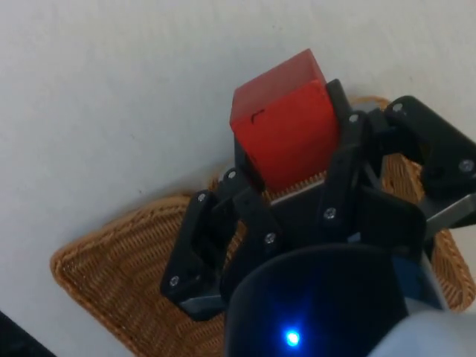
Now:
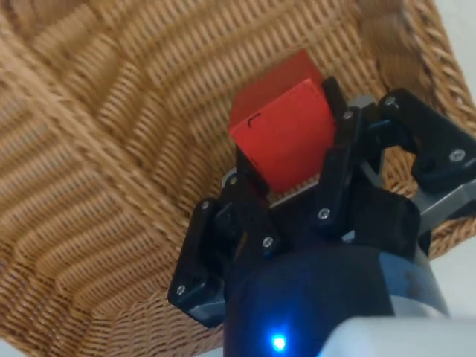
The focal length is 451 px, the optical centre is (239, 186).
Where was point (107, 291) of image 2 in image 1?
[209, 335]
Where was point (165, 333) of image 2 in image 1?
out of view
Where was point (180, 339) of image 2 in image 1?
out of view
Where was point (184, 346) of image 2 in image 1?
out of view
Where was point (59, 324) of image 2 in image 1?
out of view
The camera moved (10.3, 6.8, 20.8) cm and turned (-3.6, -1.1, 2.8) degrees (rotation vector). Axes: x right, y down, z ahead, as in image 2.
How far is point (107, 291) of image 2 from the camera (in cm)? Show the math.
In image 1: (209, 335)
Lens distortion: small
Without the rotation = (209, 335) rotated by (3.6, 1.1, -2.8) degrees = (225, 305)
Shift in x = 225 - 107 = 118 px
Pixels from centre = 225 - 239 = -14 px
Depth = (focal length × move right - pixels from centre × move ahead) / shift = (451 × 10.3 - (-14) × 20.8) / 118 = (4645.3 - (-291.2)) / 118 = 4936.5 / 118 = 41.8 cm
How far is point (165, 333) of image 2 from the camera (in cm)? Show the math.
In image 1: out of view, so can't triangulate
Estimated depth ≈ 39.8 cm
